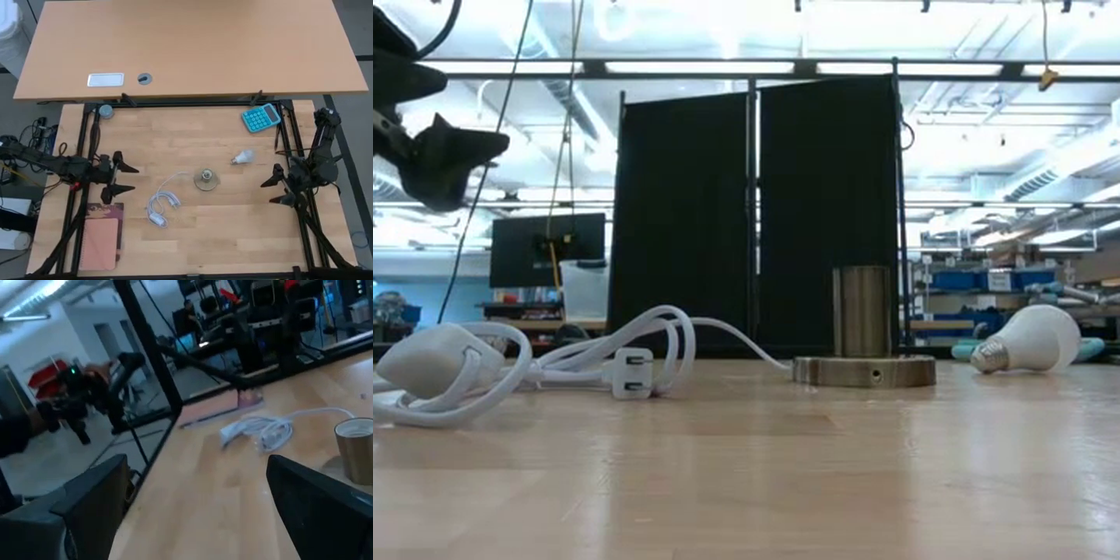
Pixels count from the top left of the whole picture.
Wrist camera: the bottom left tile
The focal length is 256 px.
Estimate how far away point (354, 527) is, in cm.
6.0
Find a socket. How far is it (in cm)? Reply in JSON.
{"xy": [361, 451], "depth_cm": 25.8}
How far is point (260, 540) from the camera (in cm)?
28.2
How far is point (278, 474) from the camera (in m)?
0.10
